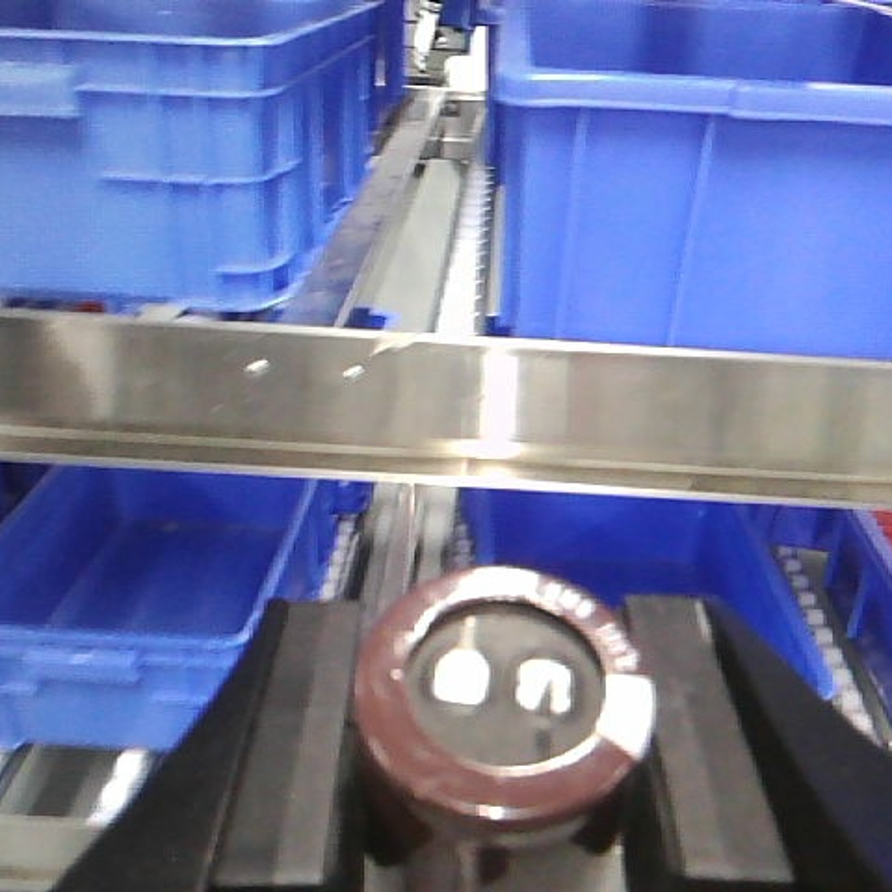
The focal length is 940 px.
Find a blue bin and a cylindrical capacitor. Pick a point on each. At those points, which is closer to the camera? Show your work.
Blue bin: at (736, 175), depth: about 50.0 cm
Cylindrical capacitor: at (504, 701), depth: about 9.1 cm
Comparison: 9.1 < 50.0
Answer: cylindrical capacitor
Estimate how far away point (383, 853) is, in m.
0.09
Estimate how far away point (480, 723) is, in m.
0.09
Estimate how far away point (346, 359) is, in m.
0.55
